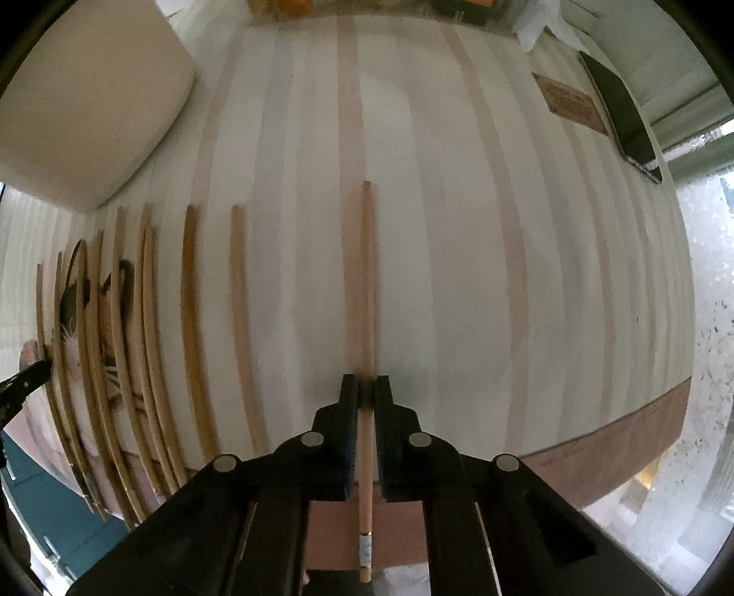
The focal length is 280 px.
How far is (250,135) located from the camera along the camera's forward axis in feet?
0.41

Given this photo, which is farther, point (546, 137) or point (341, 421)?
point (546, 137)

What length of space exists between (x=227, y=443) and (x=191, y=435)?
2.4cm

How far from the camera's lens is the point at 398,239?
12.8cm

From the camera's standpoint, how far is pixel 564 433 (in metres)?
0.13

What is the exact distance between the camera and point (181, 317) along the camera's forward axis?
0.12 meters

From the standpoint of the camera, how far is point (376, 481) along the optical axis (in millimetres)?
125

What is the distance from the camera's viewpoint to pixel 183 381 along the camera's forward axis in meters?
0.12

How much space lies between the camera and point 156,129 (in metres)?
0.11

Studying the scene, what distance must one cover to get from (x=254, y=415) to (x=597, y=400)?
0.675ft

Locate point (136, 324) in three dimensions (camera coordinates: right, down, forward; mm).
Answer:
(-132, 8, 122)

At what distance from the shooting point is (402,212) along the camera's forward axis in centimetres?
12.8

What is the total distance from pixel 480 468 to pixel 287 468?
2.06 inches

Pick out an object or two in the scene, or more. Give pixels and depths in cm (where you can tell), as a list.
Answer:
- dark phone [619,106]
- plain striped tablecloth [458,229]: 12.9 cm

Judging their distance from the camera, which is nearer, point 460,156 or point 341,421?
point 341,421

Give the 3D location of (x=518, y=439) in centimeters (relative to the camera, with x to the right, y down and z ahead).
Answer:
(8.4, 7.2, 12.9)

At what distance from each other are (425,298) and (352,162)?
76mm
